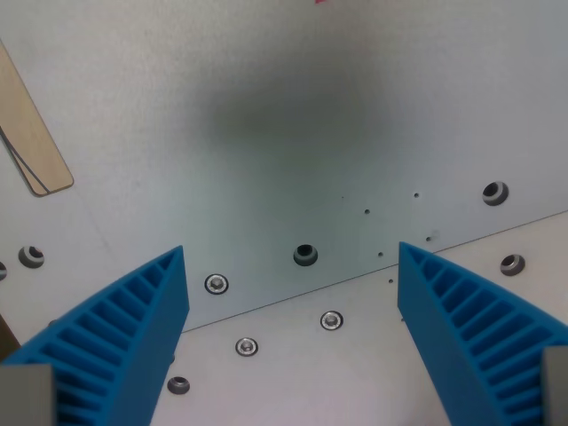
The point at column 331, row 55 and the point at column 287, row 236: distance (m)?
Answer: Around 0.131 m, point to point.
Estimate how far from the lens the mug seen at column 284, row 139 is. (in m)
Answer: This photo doesn't show any mug.
Distance of the point at column 144, row 196 from the lens (m)?
Answer: About 0.378 m from the camera.
At which pixel can you see the thin wooden strip, and how far away, in m?
Answer: column 31, row 133, 0.356 m
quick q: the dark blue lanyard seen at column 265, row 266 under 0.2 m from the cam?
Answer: I don't see any dark blue lanyard in this image.
Looking at this photo, what's the depth of the flat pale grey metal tabletop seen at column 284, row 106 (m)?
Answer: Roughly 0.355 m.
